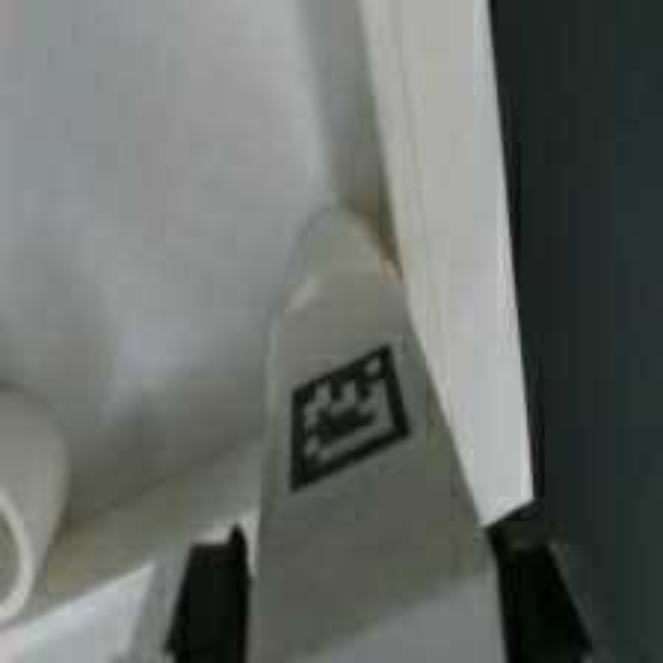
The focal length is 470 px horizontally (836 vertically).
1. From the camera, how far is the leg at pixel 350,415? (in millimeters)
About 82 millimeters.
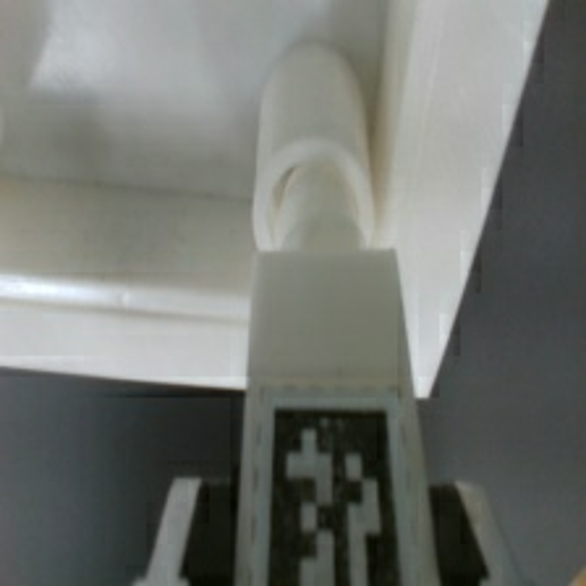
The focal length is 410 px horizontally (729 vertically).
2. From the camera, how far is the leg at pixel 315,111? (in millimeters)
About 108 millimeters.
